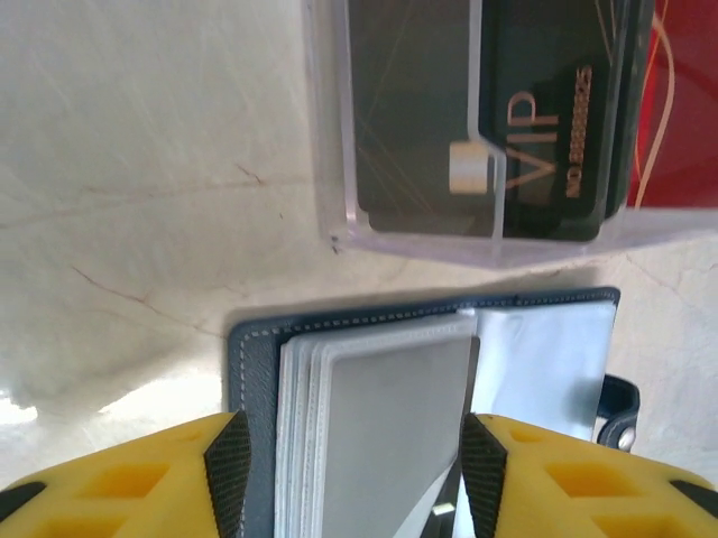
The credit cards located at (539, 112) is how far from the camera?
Approx. 90 mm.
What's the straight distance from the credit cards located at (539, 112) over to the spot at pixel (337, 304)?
Approx. 72 mm.
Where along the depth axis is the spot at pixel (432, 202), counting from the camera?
Approx. 106 mm.
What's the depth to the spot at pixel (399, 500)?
Approx. 144 mm.
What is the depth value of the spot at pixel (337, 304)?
Approx. 129 mm.
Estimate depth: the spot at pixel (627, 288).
Approx. 205 mm.
